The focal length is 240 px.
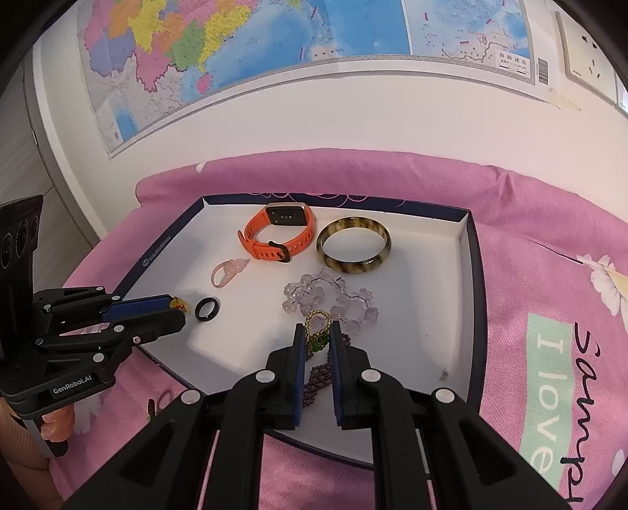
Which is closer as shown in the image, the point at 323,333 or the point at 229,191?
the point at 323,333

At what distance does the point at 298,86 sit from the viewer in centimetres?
22.0

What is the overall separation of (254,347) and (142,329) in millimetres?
77

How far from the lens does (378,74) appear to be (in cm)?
18.0

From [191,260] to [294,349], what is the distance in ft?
0.618

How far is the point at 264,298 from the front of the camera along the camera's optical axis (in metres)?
0.181

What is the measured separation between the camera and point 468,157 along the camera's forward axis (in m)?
0.203

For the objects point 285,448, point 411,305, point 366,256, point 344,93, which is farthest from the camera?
point 344,93

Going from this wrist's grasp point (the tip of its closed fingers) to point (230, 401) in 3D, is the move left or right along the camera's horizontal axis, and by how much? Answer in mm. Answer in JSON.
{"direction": "left", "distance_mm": 28}

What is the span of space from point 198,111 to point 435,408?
0.435 metres

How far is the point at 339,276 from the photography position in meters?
0.179

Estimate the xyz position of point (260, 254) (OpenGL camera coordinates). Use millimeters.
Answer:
(-47, 15, -202)

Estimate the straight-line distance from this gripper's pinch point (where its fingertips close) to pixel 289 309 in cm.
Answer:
4.6

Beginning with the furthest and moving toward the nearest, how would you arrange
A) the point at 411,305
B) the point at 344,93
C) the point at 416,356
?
the point at 344,93 → the point at 411,305 → the point at 416,356

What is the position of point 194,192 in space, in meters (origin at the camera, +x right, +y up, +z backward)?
(-0.216, 0.141, -0.374)

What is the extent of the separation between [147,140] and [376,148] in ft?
1.543

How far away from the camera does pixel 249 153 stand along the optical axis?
319 mm

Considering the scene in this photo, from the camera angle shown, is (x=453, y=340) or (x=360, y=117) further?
(x=360, y=117)

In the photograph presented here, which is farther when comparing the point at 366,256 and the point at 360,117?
the point at 360,117

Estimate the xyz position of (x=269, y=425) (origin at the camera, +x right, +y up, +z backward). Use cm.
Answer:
(-1.5, -4.9, -6.5)

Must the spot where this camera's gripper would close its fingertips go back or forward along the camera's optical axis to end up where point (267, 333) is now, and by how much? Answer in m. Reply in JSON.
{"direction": "forward", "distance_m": 0.031}

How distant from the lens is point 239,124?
11.24 inches

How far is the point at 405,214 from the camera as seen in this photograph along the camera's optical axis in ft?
0.631

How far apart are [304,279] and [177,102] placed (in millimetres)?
378

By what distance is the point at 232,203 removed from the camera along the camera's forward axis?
0.263m

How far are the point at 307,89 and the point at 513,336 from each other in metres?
0.310

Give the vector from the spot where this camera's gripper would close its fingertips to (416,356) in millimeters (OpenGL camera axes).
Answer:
(60, -15, 0)
